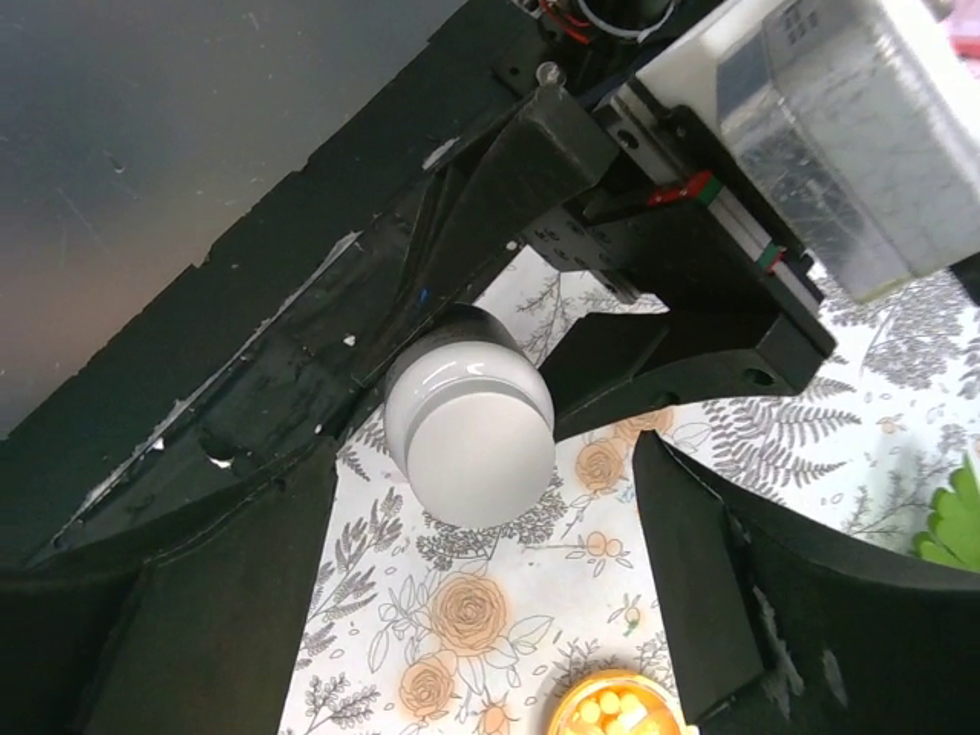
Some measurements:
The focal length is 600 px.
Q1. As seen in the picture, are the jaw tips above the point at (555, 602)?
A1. yes

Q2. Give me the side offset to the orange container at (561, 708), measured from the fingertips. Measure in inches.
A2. 1.4 in right

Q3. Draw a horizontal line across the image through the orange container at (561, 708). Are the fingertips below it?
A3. no

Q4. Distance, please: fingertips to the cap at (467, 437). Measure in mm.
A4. approx. 6 mm

